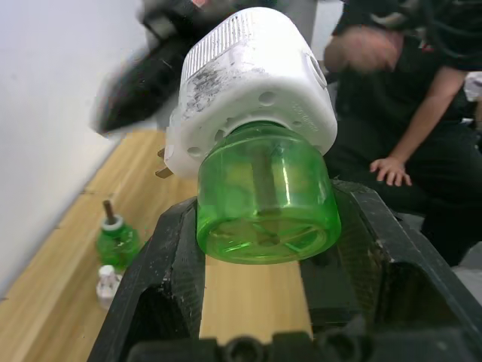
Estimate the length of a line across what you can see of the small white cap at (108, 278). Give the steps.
Physical size ≈ 3.1 cm
Edge pixels: (99, 299), (113, 267)
Size in pixels = √((113 - 99)² + (299 - 267)²) = 35 px
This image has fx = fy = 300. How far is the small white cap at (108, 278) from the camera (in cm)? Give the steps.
Depth = focal length · physical size / size in pixels = 300 · 3.1 / 35 = 26.6 cm
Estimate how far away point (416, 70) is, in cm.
86.7
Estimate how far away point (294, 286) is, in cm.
30.6
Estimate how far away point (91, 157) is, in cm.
44.7
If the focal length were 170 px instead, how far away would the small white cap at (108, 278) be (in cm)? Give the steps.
Depth = focal length · physical size / size in pixels = 170 · 3.1 / 35 = 15.1 cm
